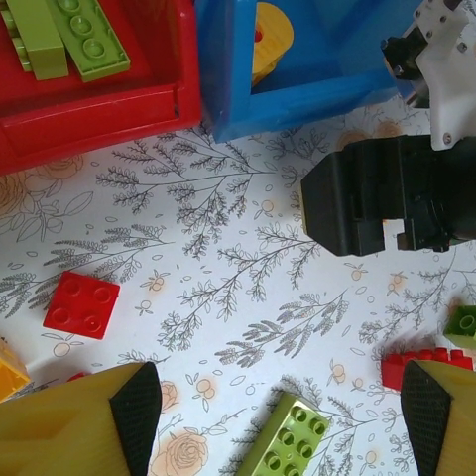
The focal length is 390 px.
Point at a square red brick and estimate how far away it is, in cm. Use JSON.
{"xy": [81, 304], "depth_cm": 21.2}
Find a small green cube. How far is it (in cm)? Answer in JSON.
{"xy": [472, 324], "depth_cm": 31.0}
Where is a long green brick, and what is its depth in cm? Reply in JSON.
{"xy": [290, 436], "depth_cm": 24.5}
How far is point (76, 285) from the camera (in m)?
0.210
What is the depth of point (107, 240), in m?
0.240
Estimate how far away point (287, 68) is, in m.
0.307
